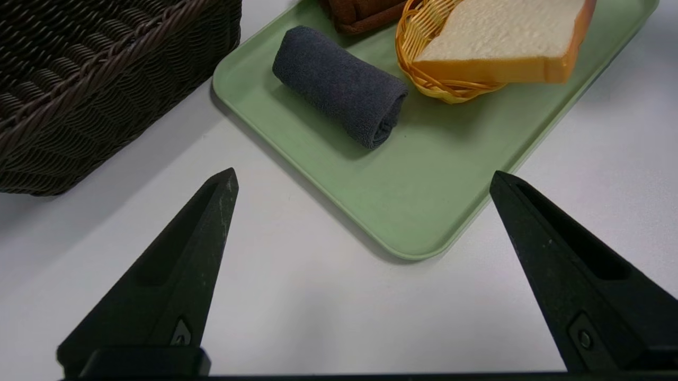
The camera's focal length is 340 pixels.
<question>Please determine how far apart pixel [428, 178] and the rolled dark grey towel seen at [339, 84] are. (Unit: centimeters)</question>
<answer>about 10.4 cm</answer>
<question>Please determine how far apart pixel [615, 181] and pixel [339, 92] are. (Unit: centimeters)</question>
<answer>about 23.3 cm</answer>
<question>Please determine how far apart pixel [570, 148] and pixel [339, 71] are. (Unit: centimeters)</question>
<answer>about 20.4 cm</answer>
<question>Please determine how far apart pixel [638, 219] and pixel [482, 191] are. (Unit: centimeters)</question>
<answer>about 11.7 cm</answer>
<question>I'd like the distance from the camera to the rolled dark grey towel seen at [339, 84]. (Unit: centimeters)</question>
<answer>about 26.6 cm</answer>
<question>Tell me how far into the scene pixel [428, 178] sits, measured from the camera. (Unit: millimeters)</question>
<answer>about 283 mm</answer>
